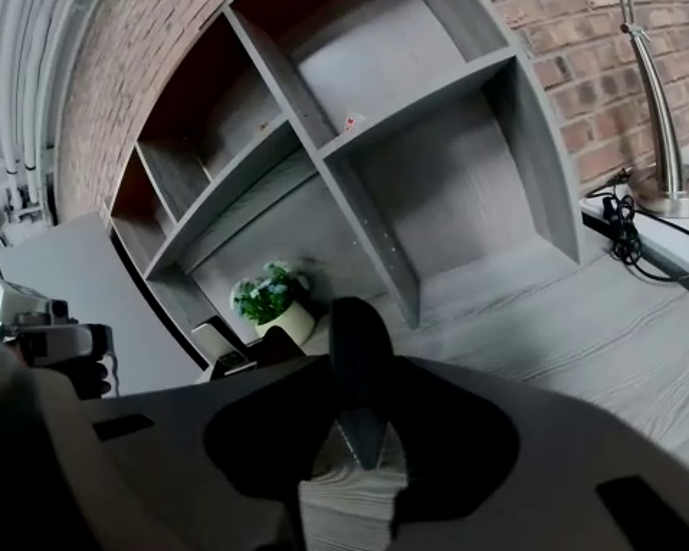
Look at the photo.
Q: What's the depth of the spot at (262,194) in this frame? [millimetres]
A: 400 millimetres
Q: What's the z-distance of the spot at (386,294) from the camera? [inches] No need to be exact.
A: 18 inches
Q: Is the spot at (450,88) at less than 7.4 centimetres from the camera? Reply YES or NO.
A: NO
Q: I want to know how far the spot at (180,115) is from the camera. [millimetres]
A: 317 millimetres
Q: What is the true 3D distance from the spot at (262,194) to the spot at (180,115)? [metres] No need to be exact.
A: 0.25 metres
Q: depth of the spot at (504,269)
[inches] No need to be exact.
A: 11 inches
